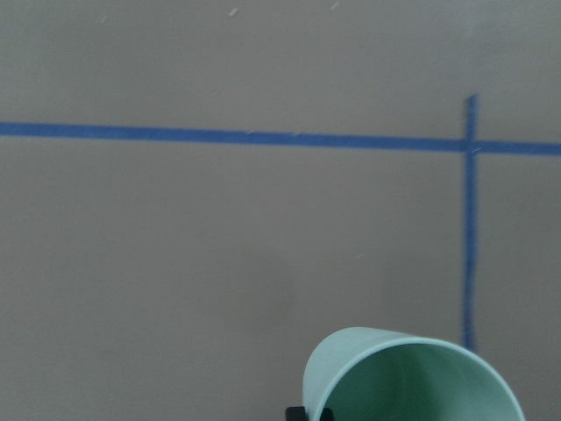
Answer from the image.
Q: distance camera the point at (x=348, y=209)
Report lengths in cm.
A: ~32.2 cm
Q: What distance is the point at (x=343, y=199) from the camera at, in cm?
A: ~32.3 cm
Q: In this image, is the point at (x=303, y=288) over 70 cm away from the camera? Return a boolean.
A: False
